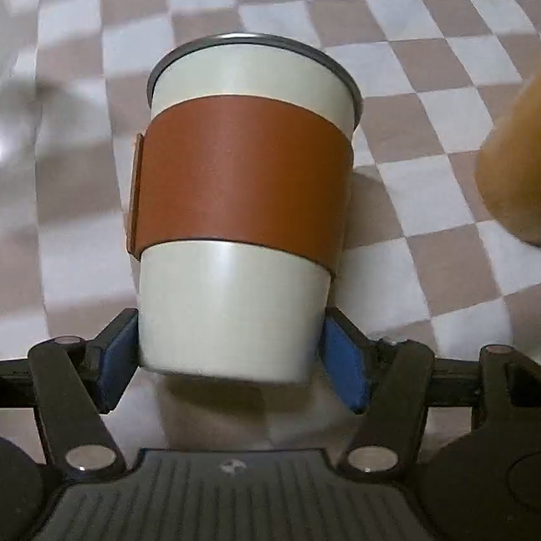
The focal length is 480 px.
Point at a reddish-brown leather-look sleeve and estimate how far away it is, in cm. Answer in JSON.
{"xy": [241, 169], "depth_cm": 12.6}
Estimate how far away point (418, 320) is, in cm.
19.3
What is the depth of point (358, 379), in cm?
10.4
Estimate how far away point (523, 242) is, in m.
0.21
